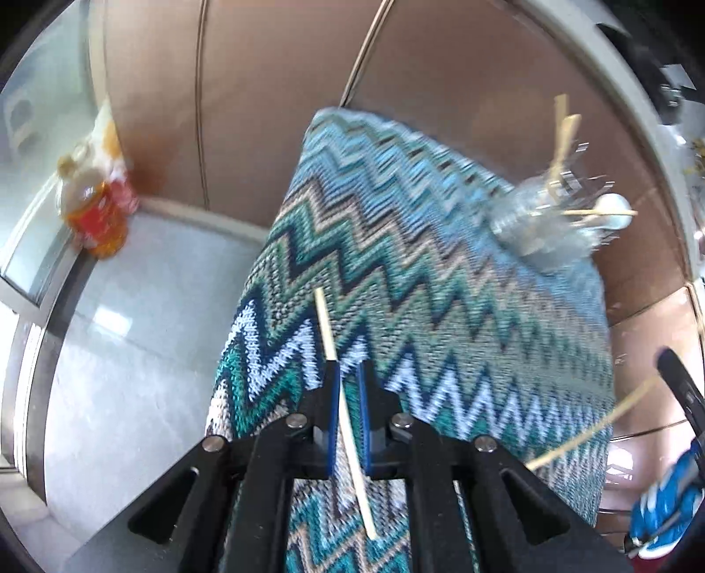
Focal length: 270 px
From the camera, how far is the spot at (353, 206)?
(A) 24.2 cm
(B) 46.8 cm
(A)
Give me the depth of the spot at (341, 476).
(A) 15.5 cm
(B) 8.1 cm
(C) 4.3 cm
(A)
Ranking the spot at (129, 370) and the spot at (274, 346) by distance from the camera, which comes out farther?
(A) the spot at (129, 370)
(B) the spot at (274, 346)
(A)
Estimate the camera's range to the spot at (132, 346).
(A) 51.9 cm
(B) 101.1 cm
(A)
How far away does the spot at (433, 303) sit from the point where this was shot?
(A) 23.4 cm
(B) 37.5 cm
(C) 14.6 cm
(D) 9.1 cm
(A)
